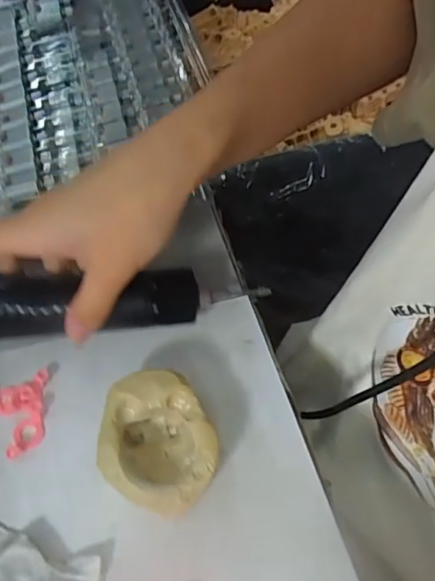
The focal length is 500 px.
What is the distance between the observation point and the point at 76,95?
0.361 meters

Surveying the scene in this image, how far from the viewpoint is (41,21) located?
39.8 centimetres

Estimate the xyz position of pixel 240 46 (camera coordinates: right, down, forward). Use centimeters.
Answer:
(2.3, -31.4, 68.6)

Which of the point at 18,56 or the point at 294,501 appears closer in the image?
the point at 294,501

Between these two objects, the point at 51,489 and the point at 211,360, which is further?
the point at 211,360

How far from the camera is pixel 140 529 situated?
0.794 feet

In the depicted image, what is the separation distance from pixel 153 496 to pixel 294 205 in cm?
39.2

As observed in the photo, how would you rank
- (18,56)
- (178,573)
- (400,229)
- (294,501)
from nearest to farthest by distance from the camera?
1. (178,573)
2. (294,501)
3. (400,229)
4. (18,56)

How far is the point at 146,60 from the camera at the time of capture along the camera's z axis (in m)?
0.391

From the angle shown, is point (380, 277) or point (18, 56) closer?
point (380, 277)

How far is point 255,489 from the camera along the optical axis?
0.261 metres

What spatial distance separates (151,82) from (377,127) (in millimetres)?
160

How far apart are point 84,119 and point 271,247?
1.010ft

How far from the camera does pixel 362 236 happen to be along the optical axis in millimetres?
608

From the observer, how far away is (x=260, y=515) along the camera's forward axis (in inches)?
9.95

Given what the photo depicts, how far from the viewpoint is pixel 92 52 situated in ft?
1.289

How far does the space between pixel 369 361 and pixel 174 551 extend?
18.9cm

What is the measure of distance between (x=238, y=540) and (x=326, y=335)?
15.9 cm

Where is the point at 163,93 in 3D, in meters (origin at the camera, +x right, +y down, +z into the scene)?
(-0.042, -0.140, 0.369)

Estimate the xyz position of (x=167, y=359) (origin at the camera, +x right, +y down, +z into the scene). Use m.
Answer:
(-0.032, 0.043, 0.299)

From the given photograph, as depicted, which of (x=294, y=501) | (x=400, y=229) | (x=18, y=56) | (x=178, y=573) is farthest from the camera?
(x=18, y=56)

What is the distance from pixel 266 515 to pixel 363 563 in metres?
0.157

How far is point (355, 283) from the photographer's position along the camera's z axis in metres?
0.322
